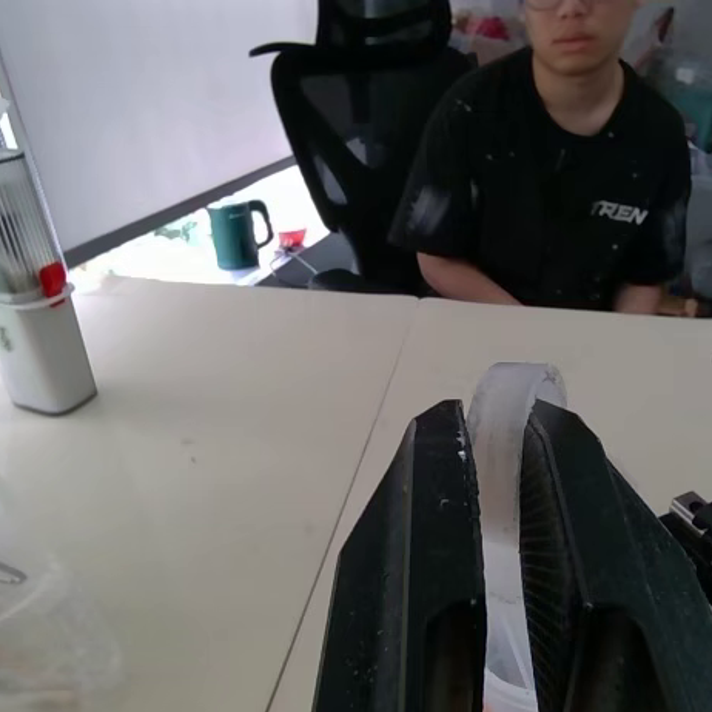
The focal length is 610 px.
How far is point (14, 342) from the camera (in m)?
0.431
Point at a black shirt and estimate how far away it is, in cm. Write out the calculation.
Position in the image: (550, 171)
Opposite edges: (417, 159), (688, 202)
Span in the image = sqrt((688 - 417)**2 + (202 - 159)**2) = 274 px
Physical span ~ 43.5 cm
Depth = focal length * physical span / span in the image = 610 * 43.5 / 274 = 96.8 cm
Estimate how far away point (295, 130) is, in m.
1.060
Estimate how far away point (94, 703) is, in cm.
27.4
